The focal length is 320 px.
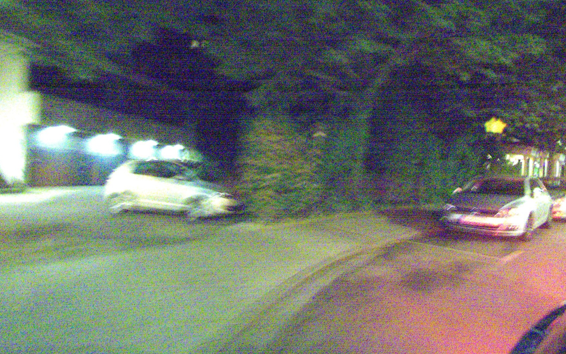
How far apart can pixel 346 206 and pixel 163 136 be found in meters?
12.9

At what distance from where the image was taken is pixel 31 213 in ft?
28.3

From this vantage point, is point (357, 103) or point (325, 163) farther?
point (357, 103)

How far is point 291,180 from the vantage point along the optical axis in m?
7.74

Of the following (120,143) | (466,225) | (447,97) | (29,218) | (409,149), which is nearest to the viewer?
(466,225)

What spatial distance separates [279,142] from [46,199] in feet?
29.5

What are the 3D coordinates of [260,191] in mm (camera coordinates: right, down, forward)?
(-534, 326, 7474)

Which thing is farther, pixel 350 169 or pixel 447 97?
pixel 447 97

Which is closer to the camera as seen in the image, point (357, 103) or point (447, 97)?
point (357, 103)

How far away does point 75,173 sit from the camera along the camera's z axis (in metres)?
14.6

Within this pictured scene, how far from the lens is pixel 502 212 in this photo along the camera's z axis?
6873mm

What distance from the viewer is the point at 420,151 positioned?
12.5 m

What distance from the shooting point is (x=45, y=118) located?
12.4m

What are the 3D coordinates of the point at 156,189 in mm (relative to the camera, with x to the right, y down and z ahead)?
(-3462, 334, 8761)

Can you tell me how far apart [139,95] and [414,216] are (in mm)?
17222

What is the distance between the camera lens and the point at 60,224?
7407 millimetres

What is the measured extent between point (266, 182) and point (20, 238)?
4.86 m

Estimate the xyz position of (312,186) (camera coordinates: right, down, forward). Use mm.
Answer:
(774, 228, 8217)

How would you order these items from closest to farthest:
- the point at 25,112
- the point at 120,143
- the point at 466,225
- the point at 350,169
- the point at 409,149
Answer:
the point at 466,225, the point at 350,169, the point at 409,149, the point at 25,112, the point at 120,143

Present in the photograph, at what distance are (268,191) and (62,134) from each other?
11.6 m

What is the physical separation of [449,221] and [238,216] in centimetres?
541

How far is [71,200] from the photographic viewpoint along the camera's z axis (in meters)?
11.0

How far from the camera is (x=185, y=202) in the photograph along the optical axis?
8.45 m
